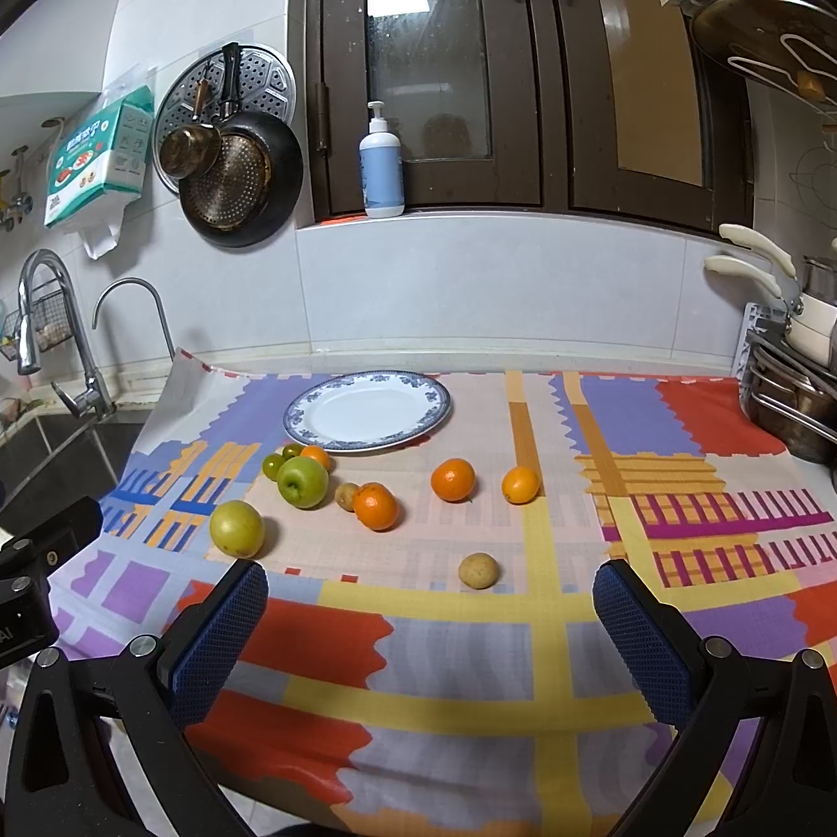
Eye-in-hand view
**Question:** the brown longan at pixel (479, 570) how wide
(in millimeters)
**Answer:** 28 mm

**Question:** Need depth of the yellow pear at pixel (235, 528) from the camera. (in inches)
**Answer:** 11.4 in

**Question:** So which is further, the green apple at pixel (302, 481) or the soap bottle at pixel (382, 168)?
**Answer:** The soap bottle

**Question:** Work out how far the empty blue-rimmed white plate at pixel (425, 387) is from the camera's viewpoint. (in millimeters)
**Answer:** 555 mm

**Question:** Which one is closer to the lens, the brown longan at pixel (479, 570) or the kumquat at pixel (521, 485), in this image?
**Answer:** The brown longan

